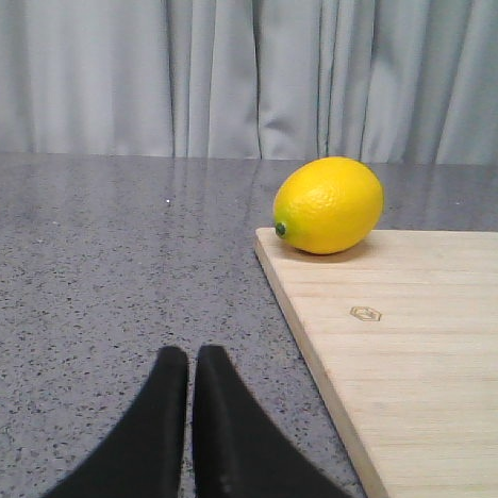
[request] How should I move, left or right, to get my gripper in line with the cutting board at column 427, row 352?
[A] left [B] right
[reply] B
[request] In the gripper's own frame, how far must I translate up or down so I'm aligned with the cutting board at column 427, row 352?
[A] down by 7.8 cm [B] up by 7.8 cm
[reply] A
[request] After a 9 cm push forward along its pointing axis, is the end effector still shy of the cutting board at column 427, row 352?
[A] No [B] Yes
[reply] B
